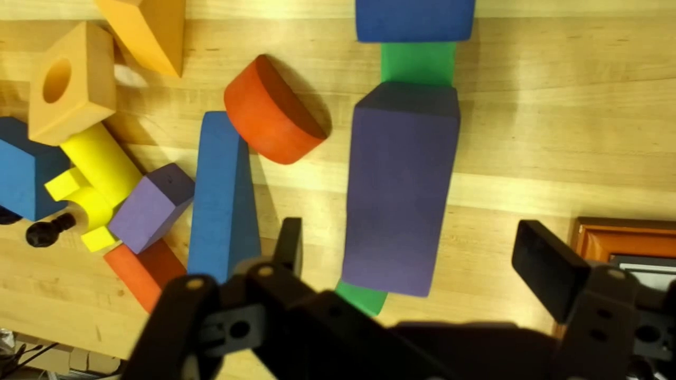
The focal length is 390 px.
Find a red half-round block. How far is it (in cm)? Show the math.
Location: (274, 114)
Endpoints: (238, 74), (301, 158)
Size in pixels = sqrt((301 - 238)^2 + (158 - 74)^2) = 105 px
Physical size: about 7.5 cm
Depth = focal length * physical size / size in pixels = 390 * 7.5 / 105 = 27.9 cm
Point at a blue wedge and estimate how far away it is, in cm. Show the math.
Location: (225, 196)
Endpoints: (194, 194), (255, 200)
Size in pixels = sqrt((255 - 194)^2 + (200 - 194)^2) = 61 px
Physical size: about 4.9 cm
Depth = focal length * physical size / size in pixels = 390 * 4.9 / 61 = 31.3 cm
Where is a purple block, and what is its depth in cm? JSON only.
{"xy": [399, 196], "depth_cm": 14.0}
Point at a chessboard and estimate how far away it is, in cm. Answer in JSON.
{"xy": [633, 239], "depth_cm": 25.8}
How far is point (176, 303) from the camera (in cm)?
9.7
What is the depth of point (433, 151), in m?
0.13
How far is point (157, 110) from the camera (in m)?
0.33
